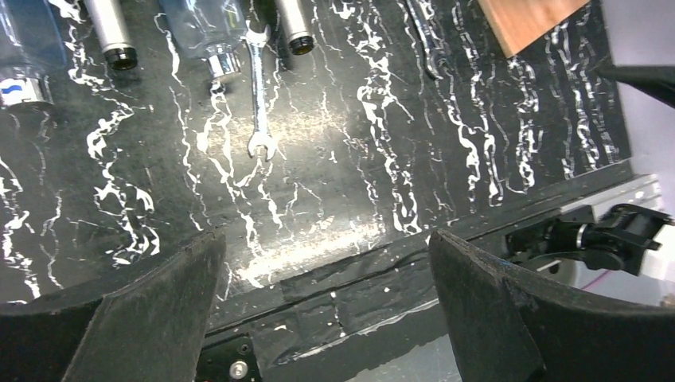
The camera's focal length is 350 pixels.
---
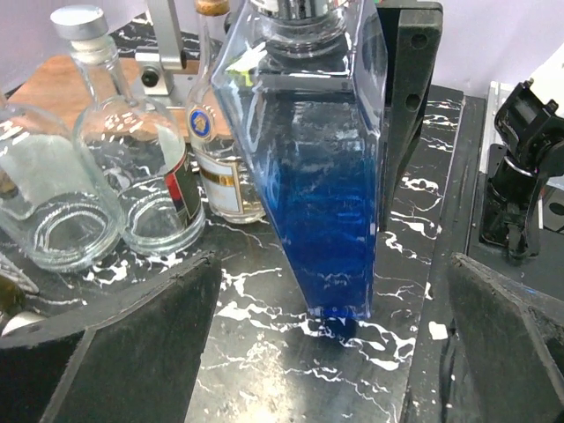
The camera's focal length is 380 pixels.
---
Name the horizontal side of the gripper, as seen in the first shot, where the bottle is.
left
